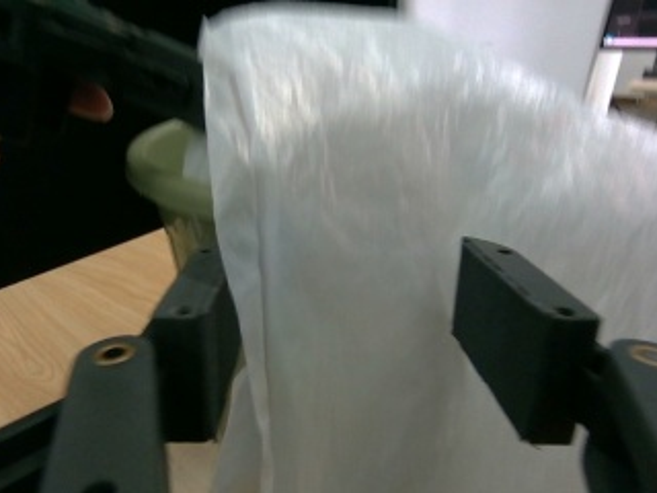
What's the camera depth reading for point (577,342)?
Maybe 7.2 cm.
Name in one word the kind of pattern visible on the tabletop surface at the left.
Woodgrain
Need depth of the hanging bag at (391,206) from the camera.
Around 11.4 cm.
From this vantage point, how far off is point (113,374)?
6.0 cm from the camera.
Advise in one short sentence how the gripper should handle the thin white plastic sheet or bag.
Pinch it gently by an edge and move it slowly so the thin plastic doesn't tear or snag.
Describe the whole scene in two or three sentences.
A translucent white plastic bag or sheet fills much of the view between the dark jaws of a gripper. Behind it on the left, a container with a green rim stands on a light wooden surface, with another dark mechanical part and what looks like a fingertip above. The background is dark on the left, with a pale panel and part of a screen at the upper right.
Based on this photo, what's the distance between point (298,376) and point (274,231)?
Looks like 3.4 cm.
